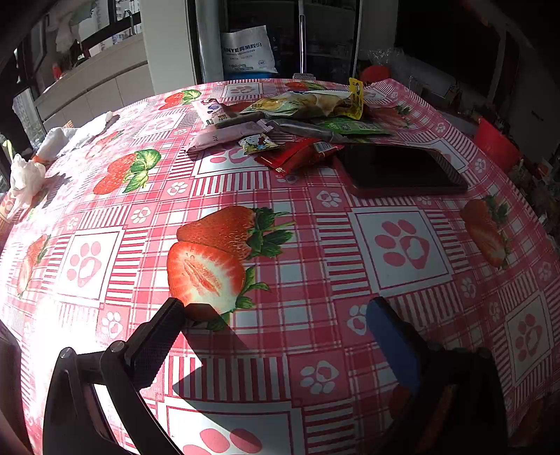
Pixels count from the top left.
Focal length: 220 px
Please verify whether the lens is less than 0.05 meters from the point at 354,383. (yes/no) No.
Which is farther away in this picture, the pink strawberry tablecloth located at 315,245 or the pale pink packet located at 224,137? The pale pink packet.
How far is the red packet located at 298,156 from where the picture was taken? 0.169 meters.
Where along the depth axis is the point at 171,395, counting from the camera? 0.080 meters.
